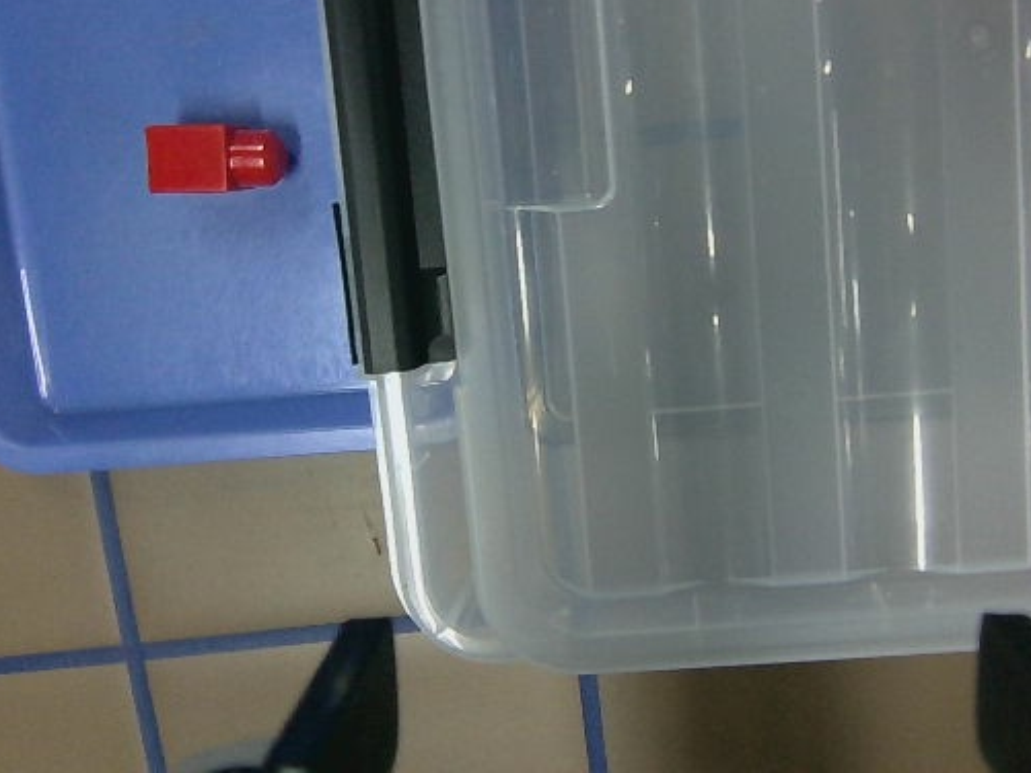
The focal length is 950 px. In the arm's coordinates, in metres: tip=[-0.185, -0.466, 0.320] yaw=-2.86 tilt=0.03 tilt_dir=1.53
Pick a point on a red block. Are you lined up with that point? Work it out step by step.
Red block: pixel (190, 157)
Spot straight below the gripper: (649, 313)
Offset right in the image ≈ -0.212 m
Offset up in the image ≈ 0.080 m
Image right, in the arm's axes = (cos(yaw), sin(yaw)) = (cos(-2.86), sin(-2.86)) = (-0.961, -0.278)
Image up, in the arm's axes = (-sin(yaw), cos(yaw)) = (0.278, -0.961)
Move = offset right · image right + offset up · image up = -0.212 · (-0.961, -0.278) + 0.080 · (0.278, -0.961) = (0.226, -0.018) m
Target = tip + move = (-0.185, -0.466) + (0.226, -0.018) = (0.041, -0.484) m
Length of the move = √(0.226² + (-0.018)²) = 0.227 m
Lined up (within 0.02 m)? 0.227 ≥ 0.02, so no
